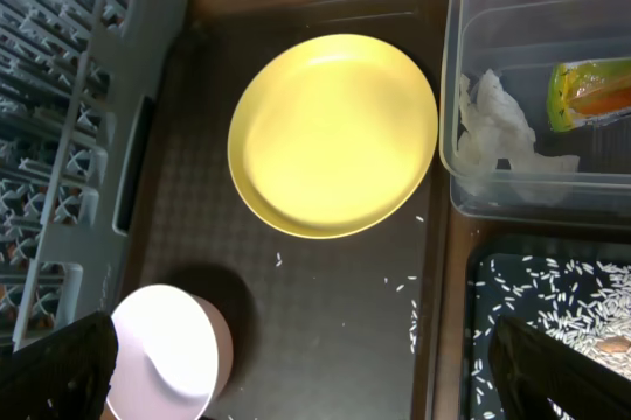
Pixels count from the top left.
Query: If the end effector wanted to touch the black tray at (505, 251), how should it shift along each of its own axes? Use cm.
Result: 15.0 cm to the right, 7.2 cm down, 16.7 cm forward
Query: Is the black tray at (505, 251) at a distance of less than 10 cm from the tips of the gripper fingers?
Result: No
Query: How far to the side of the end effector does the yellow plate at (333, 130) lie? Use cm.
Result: 3.0 cm to the right
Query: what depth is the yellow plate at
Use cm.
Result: 34.2 cm
